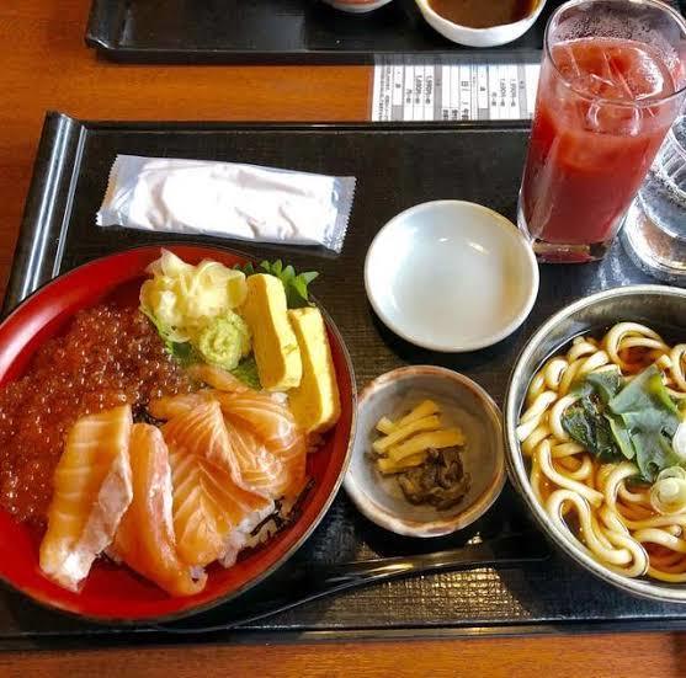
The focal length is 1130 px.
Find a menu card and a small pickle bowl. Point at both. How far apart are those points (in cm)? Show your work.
Menu card: at (453, 87), depth ≈ 73.2 cm
Small pickle bowl: at (473, 454), depth ≈ 57.6 cm
Difference across the image ≈ 22.2 cm
Depth difference = 73.2 - 57.6 = 15.6 cm
Straight-line distance = √(difference across the image² + depth difference²) = √(22.2² + 15.6²) = 27.1 cm
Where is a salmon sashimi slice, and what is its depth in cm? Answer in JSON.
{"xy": [88, 496], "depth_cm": 52.6}
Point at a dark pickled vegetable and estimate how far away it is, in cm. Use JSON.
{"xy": [436, 480], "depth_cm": 56.4}
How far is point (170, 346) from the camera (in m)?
0.591
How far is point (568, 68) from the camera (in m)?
0.566
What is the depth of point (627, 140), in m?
0.557
